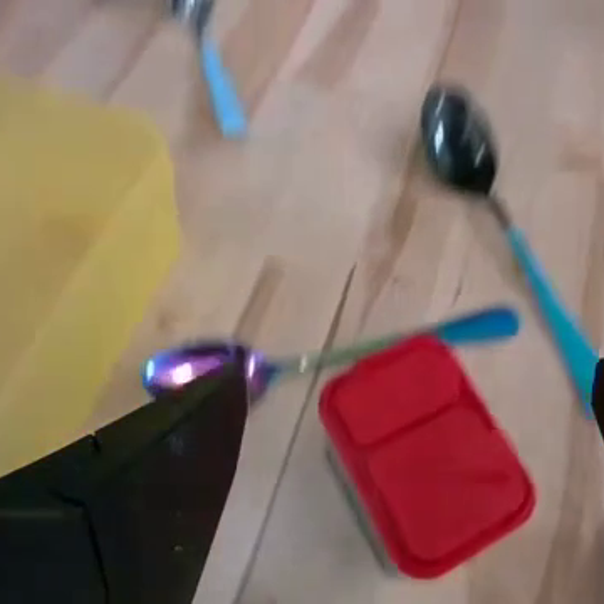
**Question:** Ignore everything else; how wide is the red lid? Give it in millimeters.
**Answer:** 46 mm

**Question:** Figure out the length of the red lid. Give it in millimeters.
**Answer:** 65 mm

**Question:** Give me the range from the camera to the iridescent spoon at (x=180, y=363). Give it in millimeters.
**Answer:** 236 mm

**Question:** please estimate depth for the red lid
Give it in millimeters.
**Answer:** 161 mm

